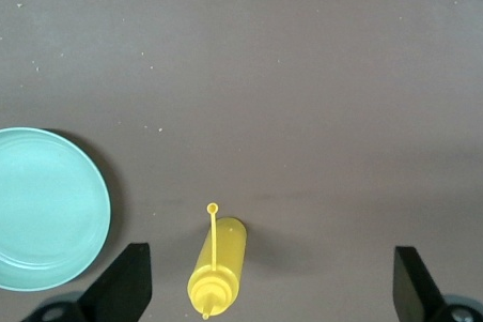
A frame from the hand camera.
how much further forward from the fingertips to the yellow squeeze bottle About 20.2 centimetres.
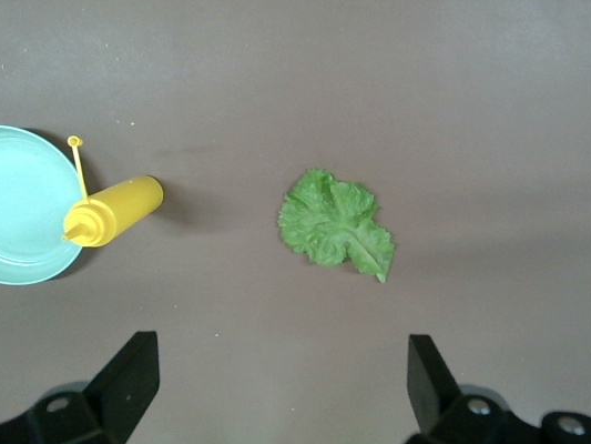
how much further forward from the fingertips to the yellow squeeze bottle About 23.1 centimetres.
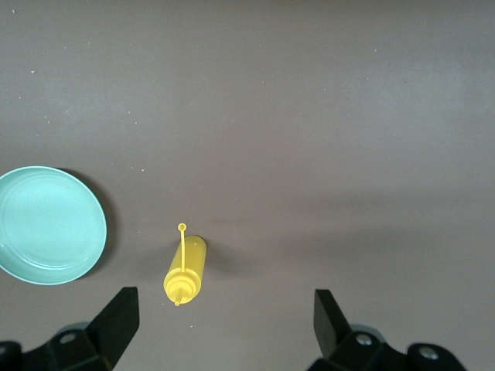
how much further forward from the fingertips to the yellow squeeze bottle About 20.3 centimetres.
